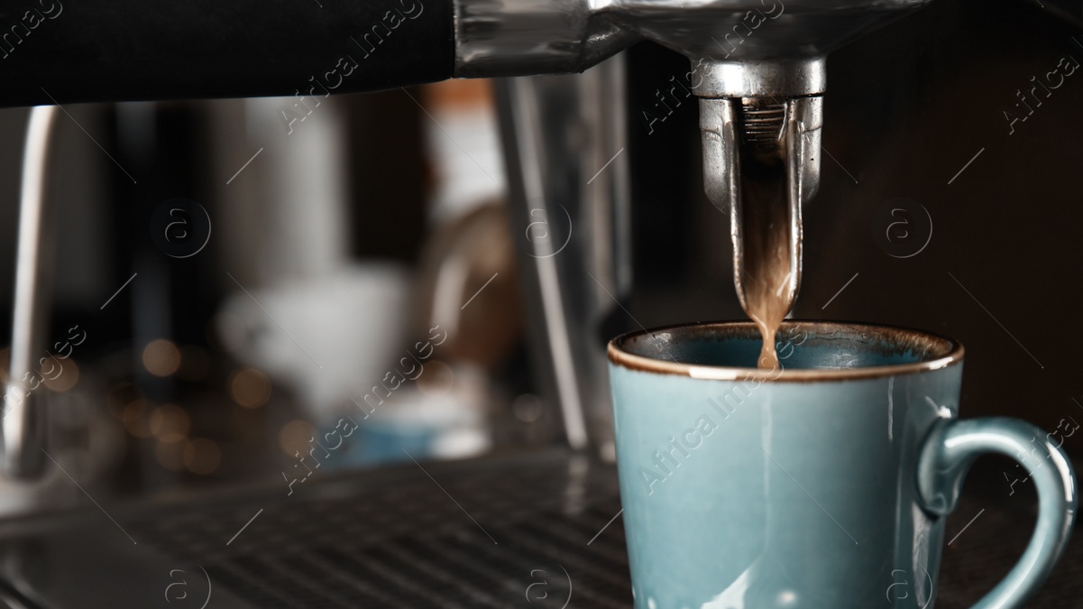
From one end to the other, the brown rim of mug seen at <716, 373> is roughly 0.078m.
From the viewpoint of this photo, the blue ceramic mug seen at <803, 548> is 0.511m away.
